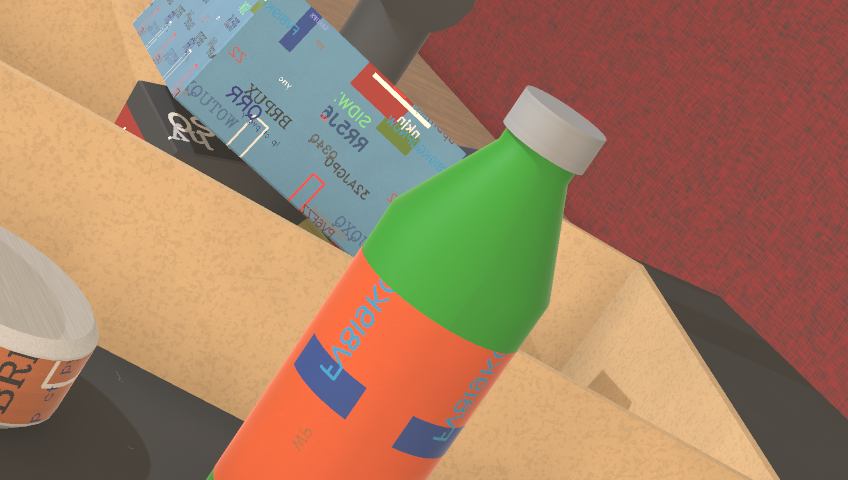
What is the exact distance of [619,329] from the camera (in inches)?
39.24

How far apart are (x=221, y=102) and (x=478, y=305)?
0.174m

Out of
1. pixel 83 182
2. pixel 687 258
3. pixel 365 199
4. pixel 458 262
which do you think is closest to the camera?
pixel 458 262

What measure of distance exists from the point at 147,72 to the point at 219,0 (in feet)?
0.537

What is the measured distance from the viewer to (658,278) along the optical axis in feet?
4.653

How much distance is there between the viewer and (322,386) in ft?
2.005

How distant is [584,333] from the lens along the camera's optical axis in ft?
3.369

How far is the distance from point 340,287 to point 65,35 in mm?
361

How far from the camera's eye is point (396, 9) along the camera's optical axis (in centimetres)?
107.8

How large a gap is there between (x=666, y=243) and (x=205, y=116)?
144.90 inches

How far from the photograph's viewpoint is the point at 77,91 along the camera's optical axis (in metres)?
0.942

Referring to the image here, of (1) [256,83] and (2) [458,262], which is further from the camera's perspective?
(1) [256,83]

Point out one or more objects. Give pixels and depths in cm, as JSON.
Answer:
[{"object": "box", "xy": [297, 107], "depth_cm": 73.3}]

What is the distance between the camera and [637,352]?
0.966 m

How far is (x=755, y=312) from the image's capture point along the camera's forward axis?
4071 millimetres

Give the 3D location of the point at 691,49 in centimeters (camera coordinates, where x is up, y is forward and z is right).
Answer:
(43.9, 452.0, 61.6)

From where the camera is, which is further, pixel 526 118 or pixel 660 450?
pixel 660 450

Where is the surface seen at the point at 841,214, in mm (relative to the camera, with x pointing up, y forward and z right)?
(52, 3982, 847)
